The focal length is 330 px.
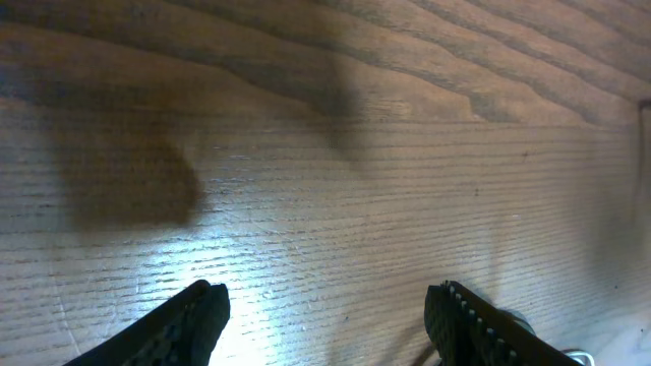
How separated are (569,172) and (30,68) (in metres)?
0.256

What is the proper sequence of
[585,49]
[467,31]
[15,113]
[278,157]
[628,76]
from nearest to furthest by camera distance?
[15,113], [278,157], [467,31], [585,49], [628,76]

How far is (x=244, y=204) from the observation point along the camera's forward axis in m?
0.120

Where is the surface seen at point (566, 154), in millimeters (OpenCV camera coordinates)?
(143, -18, 196)

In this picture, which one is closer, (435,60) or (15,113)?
(15,113)

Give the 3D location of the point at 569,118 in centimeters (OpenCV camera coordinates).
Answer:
(13.9, -3.7, 18.9)

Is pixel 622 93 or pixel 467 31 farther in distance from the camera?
pixel 622 93

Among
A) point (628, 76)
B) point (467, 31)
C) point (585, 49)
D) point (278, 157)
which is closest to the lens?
point (278, 157)

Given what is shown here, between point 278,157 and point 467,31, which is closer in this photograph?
point 278,157

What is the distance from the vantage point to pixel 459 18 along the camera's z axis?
0.459ft

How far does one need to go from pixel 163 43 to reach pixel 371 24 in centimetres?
7.3

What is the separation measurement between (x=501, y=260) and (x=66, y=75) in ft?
0.715

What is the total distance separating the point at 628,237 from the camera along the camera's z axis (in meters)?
0.259

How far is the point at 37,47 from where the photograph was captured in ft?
0.282

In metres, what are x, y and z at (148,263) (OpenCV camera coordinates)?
(-0.061, 0.027, 0.111)

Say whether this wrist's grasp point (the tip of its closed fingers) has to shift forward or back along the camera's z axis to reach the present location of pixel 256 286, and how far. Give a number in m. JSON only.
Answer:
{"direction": "forward", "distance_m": 0.035}

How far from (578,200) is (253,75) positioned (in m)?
0.221

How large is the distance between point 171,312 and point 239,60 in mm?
77

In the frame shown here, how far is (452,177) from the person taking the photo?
16.1 cm

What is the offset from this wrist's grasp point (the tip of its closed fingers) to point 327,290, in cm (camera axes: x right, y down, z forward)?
(0.1, 1.3, 5.0)

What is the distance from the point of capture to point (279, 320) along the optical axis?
139 mm

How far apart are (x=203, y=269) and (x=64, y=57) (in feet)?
0.254

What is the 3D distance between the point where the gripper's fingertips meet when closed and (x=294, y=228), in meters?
0.041

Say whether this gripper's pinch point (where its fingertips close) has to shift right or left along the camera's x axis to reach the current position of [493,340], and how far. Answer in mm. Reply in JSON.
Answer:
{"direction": "right", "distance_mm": 35}

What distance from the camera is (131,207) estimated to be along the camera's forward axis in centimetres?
10.5

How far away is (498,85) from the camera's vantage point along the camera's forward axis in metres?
0.159

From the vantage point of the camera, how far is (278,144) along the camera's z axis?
12.0cm
